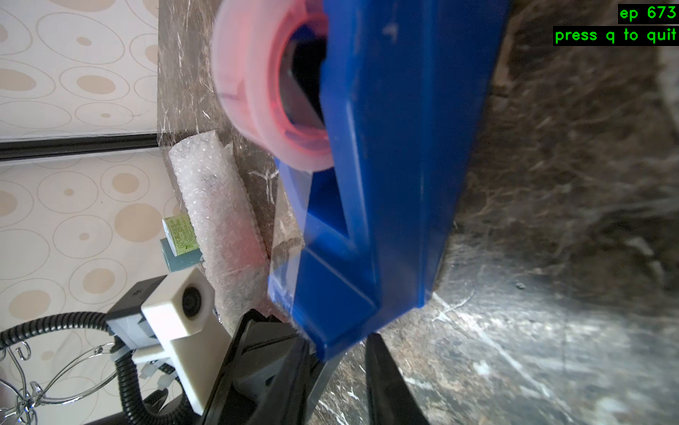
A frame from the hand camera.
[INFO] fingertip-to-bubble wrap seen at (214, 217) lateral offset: Left by 132 mm
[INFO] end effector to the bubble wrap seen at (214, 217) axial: 158 mm
